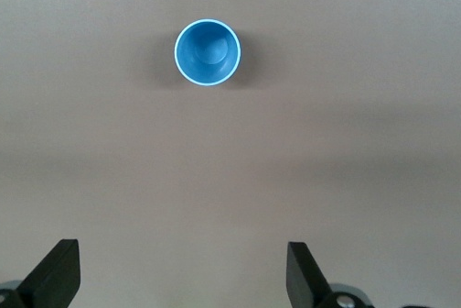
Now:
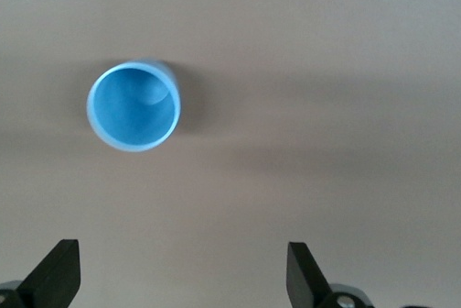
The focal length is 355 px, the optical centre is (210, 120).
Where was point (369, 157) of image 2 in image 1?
[397, 98]
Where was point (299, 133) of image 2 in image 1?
[335, 81]
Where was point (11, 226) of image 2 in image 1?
[106, 172]
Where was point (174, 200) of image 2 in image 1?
[234, 144]
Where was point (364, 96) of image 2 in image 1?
[388, 46]
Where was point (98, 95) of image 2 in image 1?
[179, 47]
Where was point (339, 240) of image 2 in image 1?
[378, 176]
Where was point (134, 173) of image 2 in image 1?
[201, 123]
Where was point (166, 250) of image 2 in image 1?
[229, 189]
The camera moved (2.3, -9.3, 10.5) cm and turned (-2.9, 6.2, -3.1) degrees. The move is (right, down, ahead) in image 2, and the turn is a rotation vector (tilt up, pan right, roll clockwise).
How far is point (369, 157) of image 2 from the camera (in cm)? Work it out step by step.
Match in image 1: (397, 98)
Lens distortion: small
Corrected for the turn = (397, 98) rotated by (2.9, -6.2, 3.1) degrees = (352, 90)
Parallax in y = 90 - 157 = -67 px
Pixels from centre = 90 - 120 = -30 px
Depth = (focal length * move down - pixels from centre * move ahead) / parallax = (355 * (-9.3) - (-30) * 10.5) / (-67) = (-3301.5 - (-315)) / (-67) = -2986.5 / (-67) = 44.6 cm
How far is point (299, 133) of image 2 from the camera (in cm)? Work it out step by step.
Match in image 1: (335, 81)
Lens distortion: small
Corrected for the turn = (335, 81) rotated by (2.9, -6.2, 3.1) degrees = (296, 70)
Parallax in y = 70 - 133 = -63 px
Pixels from centre = 70 - 120 = -50 px
Depth = (focal length * move down - pixels from centre * move ahead) / parallax = (355 * (-9.3) - (-50) * 10.5) / (-63) = (-3301.5 - (-525)) / (-63) = -2776.5 / (-63) = 44.1 cm
